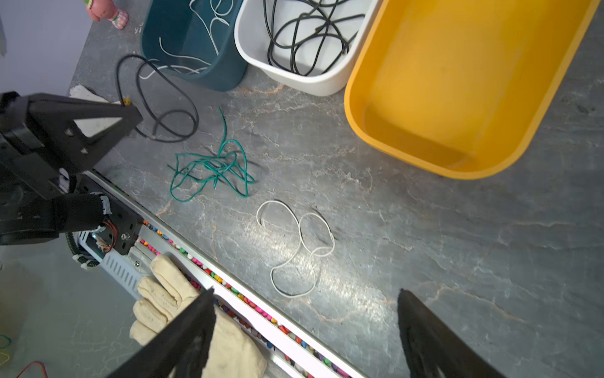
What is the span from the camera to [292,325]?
289 millimetres

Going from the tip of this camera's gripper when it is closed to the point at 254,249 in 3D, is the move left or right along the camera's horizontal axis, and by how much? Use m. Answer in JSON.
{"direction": "left", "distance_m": 0.074}

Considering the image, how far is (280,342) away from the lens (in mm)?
292

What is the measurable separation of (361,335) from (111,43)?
68.3cm

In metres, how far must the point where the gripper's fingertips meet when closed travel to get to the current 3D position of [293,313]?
0.226

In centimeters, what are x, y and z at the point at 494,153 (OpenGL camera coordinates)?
(18.1, 2.5, -20.3)

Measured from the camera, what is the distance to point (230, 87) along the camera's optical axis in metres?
0.334

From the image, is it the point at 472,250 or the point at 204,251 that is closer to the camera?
the point at 472,250

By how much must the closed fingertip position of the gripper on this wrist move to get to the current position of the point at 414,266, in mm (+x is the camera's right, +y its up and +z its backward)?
(130, -43, -156)

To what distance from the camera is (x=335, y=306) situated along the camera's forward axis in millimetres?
272

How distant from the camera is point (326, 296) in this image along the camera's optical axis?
0.907 feet

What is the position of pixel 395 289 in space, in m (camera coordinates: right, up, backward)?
(0.108, -0.121, -0.254)

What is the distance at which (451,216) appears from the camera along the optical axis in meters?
0.243

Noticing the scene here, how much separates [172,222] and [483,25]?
1.659 ft

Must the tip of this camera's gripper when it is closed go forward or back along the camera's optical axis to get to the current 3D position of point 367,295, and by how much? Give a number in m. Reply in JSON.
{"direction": "forward", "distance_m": 0.168}

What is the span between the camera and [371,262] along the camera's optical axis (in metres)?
0.264

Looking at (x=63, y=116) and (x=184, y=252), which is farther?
(x=184, y=252)

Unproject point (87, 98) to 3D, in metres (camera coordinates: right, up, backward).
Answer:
(-0.444, 0.159, -0.430)

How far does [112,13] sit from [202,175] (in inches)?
14.67

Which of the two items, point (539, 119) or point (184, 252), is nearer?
point (539, 119)

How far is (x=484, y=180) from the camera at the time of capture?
237 mm

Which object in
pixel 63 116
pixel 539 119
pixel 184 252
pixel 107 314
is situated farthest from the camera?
pixel 107 314

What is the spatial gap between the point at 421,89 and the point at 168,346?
309 mm

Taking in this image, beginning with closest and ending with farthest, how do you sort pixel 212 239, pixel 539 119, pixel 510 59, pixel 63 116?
pixel 539 119
pixel 63 116
pixel 510 59
pixel 212 239

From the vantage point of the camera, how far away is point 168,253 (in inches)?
14.16

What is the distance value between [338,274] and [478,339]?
6.22 inches

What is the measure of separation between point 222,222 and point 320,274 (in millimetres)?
167
